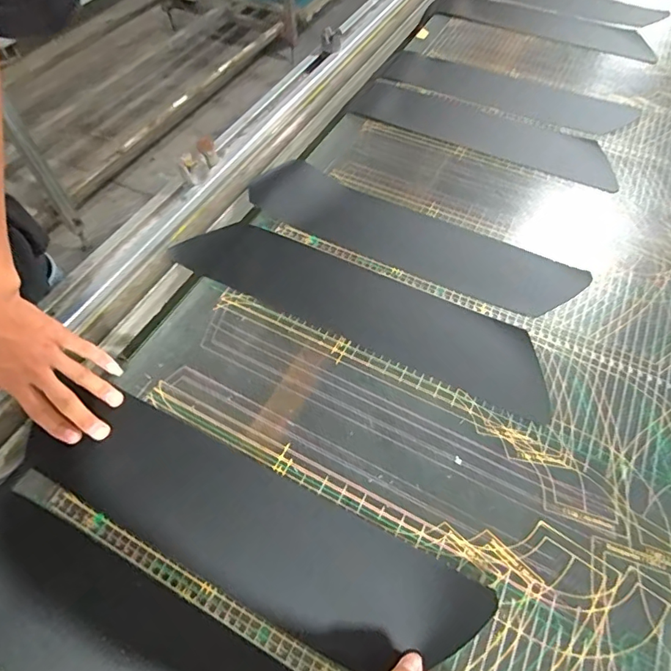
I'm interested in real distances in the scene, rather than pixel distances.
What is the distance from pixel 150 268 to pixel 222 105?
1.66 metres

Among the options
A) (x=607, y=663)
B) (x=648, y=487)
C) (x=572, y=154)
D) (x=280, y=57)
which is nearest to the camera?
(x=607, y=663)

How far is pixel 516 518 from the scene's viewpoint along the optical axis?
44.3 centimetres

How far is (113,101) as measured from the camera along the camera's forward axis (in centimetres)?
192.4

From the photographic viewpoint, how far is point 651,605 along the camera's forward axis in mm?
404

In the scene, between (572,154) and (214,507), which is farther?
(572,154)

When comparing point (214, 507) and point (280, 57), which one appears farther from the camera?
point (280, 57)

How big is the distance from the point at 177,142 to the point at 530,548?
1.91 m

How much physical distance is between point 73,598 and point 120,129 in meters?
1.98

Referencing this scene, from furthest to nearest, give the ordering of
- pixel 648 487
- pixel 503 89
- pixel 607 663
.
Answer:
pixel 503 89 > pixel 648 487 > pixel 607 663

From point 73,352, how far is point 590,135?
767mm

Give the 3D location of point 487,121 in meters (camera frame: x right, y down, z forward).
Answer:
(0.252, -0.355, 0.770)

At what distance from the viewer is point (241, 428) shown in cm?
49.7

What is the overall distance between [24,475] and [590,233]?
2.318 ft

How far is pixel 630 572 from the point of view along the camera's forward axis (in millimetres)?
416

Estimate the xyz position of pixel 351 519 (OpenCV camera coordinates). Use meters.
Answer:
(0.015, 0.169, 0.450)

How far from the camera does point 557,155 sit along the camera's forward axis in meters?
0.70

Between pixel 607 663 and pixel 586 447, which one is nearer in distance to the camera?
pixel 607 663

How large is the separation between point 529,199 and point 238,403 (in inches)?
19.01

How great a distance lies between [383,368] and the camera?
0.53 metres

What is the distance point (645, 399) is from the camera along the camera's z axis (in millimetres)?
496

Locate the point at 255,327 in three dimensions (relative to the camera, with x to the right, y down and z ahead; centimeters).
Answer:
(-9.3, -1.0, 56.2)

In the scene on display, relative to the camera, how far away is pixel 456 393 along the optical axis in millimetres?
509
